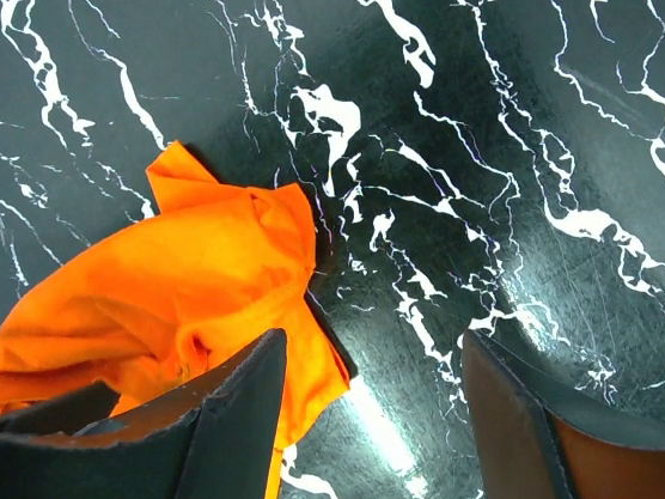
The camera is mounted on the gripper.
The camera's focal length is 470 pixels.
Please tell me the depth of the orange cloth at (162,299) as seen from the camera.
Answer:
25.0 centimetres
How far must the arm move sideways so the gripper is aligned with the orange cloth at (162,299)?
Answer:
left: 11.4 centimetres
